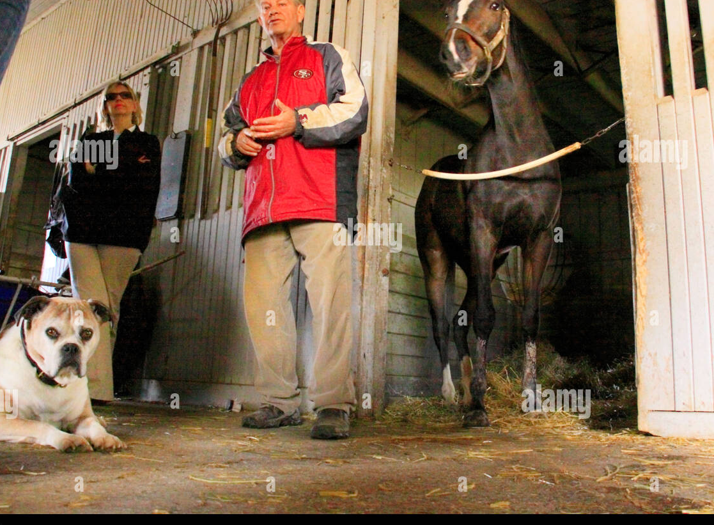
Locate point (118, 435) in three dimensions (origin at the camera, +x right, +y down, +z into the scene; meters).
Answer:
(-0.84, 0.61, 2.05)

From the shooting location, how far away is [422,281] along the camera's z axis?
18.0 feet

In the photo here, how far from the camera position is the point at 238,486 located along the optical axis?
3.98 feet

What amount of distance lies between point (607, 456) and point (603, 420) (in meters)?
1.07

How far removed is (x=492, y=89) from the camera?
9.87 ft

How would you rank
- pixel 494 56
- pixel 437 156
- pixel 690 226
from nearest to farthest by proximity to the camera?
pixel 690 226 < pixel 494 56 < pixel 437 156

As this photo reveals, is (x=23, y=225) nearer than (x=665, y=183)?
No

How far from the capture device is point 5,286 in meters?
3.26

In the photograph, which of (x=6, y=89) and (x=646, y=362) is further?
(x=6, y=89)

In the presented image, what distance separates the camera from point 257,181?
2.46 meters

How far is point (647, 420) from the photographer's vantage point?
2200 mm

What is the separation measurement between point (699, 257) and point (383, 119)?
70.0 inches

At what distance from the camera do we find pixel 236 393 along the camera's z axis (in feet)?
11.8

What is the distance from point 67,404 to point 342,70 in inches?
64.3

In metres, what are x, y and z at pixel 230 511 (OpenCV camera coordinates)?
(-0.22, 0.43, 1.01)

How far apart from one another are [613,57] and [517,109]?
3.23 meters

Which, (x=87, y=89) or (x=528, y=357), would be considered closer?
(x=528, y=357)

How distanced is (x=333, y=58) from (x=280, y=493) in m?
1.90

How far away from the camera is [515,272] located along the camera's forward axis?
6884mm

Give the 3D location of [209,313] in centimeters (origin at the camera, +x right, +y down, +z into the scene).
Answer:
(-100, 34, 396)

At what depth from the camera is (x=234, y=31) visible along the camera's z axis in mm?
4496

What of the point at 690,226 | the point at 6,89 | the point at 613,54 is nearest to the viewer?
the point at 690,226

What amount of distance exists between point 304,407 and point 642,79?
2299 mm
